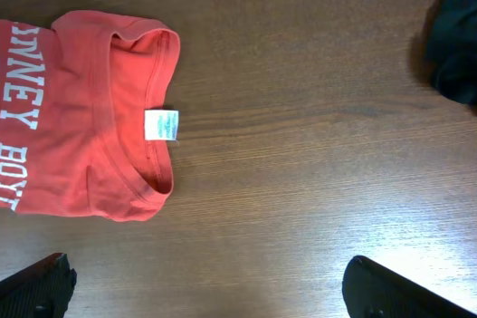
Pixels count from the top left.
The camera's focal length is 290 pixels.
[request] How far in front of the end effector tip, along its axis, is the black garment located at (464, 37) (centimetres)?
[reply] Roughly 24.4 cm ahead of the tips.
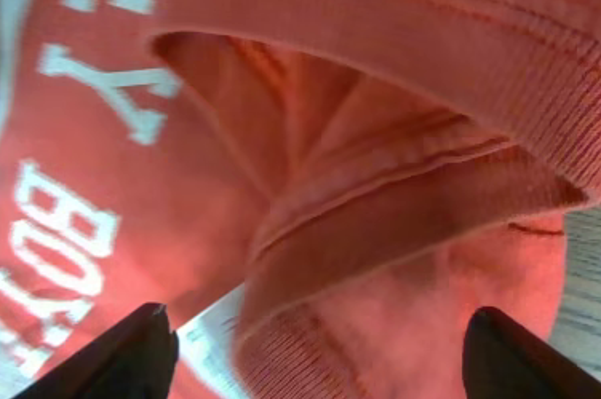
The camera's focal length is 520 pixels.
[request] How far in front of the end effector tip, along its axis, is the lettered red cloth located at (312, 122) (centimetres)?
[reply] Roughly 2.8 cm ahead of the tips.
